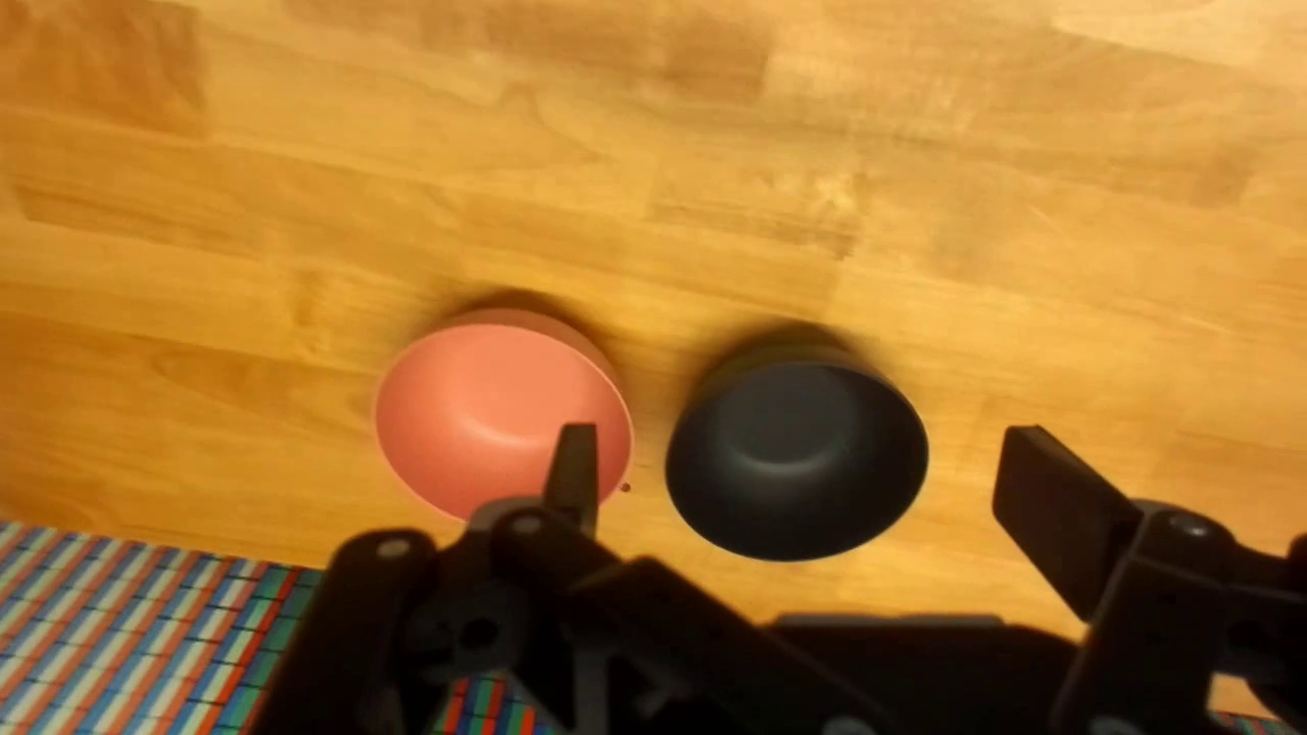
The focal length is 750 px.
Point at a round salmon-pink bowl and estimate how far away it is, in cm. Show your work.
Pixel: (495, 402)
Endpoints: (376, 426), (623, 397)
Apparent size = sqrt((623 - 376)^2 + (426 - 397)^2) = 249 px
Real size ≈ 16.7 cm
Distance from the camera = focal length * real size / apparent size = 750 * 16.7 / 249 = 50.3 cm
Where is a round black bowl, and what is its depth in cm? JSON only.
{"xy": [796, 463], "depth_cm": 56.8}
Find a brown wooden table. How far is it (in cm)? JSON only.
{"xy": [408, 174], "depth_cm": 46.5}
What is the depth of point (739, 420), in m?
0.55
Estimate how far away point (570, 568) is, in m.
0.10
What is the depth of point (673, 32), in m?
0.42
